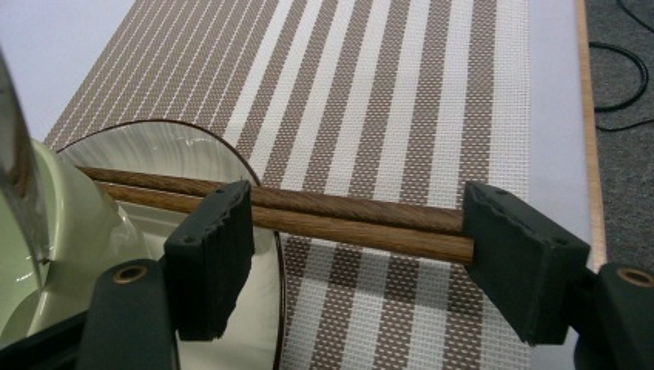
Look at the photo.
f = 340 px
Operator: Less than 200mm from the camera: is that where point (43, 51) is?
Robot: No
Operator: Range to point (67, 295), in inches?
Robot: It's 3.1in away.
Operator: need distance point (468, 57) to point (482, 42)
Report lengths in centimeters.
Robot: It comes to 1.2cm.
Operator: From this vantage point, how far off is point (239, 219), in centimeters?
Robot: Around 8.5cm.
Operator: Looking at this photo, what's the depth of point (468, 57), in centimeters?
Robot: 16.4cm or so.
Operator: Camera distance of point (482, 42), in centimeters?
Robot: 16.6cm, roughly.
